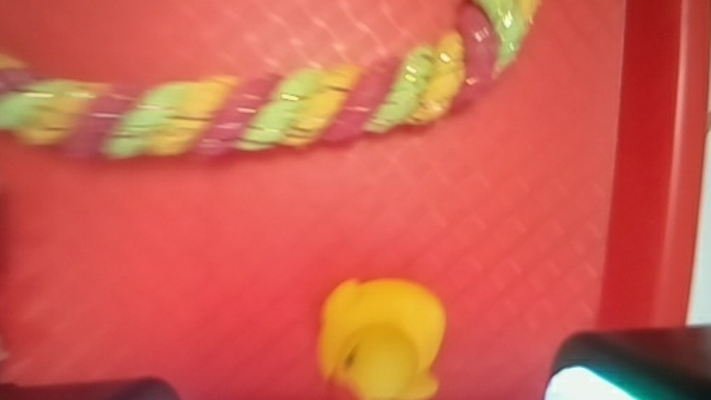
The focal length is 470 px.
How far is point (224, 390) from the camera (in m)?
0.128
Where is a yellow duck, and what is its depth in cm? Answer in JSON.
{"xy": [385, 324], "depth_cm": 11.2}
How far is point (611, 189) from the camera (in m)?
0.133
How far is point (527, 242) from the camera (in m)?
0.132
